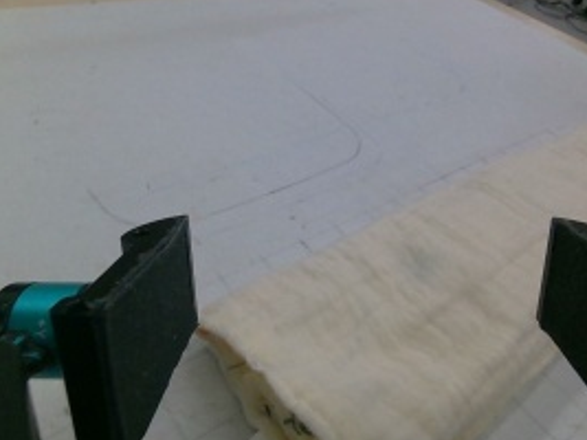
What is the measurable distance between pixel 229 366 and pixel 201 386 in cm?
1.5

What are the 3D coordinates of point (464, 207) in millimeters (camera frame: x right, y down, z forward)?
(73, -5, 199)

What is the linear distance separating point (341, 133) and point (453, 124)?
82 mm

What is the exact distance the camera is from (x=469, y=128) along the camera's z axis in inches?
11.94

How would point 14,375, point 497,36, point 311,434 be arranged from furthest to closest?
1. point 497,36
2. point 311,434
3. point 14,375

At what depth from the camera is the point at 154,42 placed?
319 mm

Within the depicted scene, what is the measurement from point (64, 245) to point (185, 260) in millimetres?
114

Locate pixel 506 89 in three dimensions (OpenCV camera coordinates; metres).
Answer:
(0.164, -0.101, 0.357)

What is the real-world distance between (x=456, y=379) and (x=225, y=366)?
2.78 inches

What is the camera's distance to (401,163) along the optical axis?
0.855 ft

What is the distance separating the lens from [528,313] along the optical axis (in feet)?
0.524

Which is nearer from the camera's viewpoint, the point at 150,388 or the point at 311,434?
the point at 150,388

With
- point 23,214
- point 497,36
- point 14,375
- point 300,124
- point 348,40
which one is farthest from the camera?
point 497,36

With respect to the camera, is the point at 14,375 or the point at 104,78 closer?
the point at 14,375

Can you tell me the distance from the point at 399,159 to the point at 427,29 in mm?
220

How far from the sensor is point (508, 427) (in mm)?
157

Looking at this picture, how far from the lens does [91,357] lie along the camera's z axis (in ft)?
0.218

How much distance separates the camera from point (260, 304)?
0.490ft

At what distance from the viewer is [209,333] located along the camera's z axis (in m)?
0.145

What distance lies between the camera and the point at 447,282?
167mm

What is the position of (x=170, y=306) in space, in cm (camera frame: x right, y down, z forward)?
(-2.2, 1.6, 8.7)

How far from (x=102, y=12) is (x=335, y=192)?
0.755 feet

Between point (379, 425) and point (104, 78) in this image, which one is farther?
point (104, 78)
